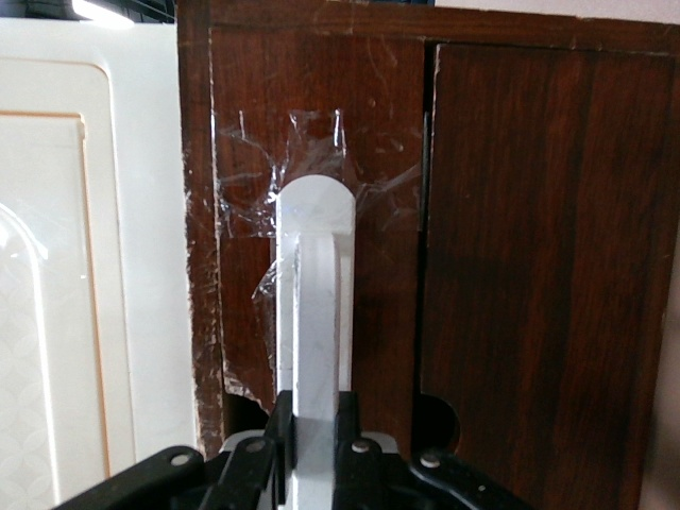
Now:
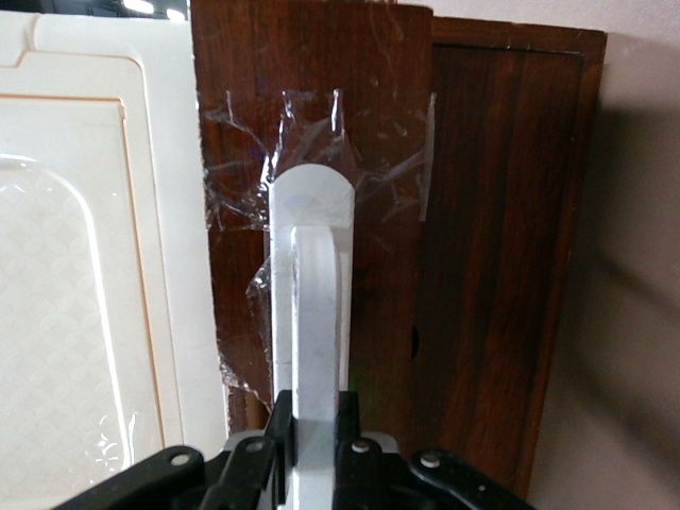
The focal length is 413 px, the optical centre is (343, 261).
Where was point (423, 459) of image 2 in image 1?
on the gripper
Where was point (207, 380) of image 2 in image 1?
hidden
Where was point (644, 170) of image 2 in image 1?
out of view
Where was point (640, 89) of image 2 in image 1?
out of view
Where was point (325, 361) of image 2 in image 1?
moved
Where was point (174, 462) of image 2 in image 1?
on the gripper
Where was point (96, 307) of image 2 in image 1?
[37, 376]
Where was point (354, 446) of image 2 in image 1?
on the gripper
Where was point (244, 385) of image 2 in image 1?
moved
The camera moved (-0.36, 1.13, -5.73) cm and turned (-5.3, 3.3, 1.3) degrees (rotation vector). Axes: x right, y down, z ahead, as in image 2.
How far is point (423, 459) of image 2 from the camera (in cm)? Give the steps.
Same point in image 1: it moves with the camera, so can't triangulate
Estimated depth ≈ 10.8 cm
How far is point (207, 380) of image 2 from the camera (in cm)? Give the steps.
Same point in image 1: hidden, so can't triangulate
Estimated depth ≈ 25.4 cm
